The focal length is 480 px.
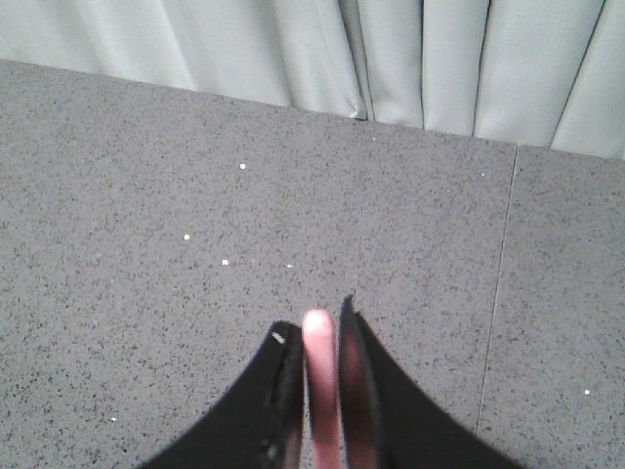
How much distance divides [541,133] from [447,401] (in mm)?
274

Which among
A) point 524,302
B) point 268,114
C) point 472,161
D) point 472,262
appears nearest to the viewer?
point 524,302

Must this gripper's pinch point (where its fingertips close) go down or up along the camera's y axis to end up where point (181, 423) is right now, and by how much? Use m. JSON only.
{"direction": "down", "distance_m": 0.095}

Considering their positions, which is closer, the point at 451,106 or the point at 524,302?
the point at 524,302

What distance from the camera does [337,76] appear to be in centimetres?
47.8

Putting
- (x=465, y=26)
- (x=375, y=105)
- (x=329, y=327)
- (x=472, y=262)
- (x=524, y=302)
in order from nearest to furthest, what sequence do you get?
(x=329, y=327)
(x=524, y=302)
(x=472, y=262)
(x=465, y=26)
(x=375, y=105)

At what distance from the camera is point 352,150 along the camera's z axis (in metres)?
0.473

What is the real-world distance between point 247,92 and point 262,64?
1.70 inches

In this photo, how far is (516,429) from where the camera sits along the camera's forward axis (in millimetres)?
291

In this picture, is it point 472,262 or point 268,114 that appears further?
point 268,114

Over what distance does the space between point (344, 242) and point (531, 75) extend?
0.213m

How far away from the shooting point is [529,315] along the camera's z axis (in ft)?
1.123

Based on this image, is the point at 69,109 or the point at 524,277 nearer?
the point at 524,277

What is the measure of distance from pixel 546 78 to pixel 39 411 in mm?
457

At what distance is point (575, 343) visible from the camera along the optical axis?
1.069ft

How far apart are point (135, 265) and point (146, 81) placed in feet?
0.920

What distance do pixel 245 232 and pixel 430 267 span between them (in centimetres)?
15.5

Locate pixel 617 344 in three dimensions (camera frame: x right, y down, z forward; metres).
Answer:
(0.206, 0.081, 0.323)

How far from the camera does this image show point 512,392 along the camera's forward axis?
1.005ft

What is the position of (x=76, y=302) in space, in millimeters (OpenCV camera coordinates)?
(-179, 61, 374)

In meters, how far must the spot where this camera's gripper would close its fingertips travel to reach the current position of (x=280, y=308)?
0.245

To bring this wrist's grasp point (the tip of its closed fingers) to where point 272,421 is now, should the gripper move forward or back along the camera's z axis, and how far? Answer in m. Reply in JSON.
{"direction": "back", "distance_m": 0.044}

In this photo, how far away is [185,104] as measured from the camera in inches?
21.45

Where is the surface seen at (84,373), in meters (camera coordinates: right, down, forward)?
(-0.155, 0.103, 0.334)

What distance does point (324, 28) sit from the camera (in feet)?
1.443

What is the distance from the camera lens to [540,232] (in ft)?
1.285

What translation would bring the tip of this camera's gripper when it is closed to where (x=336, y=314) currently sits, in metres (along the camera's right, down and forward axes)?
(0.017, 0.035, 0.235)
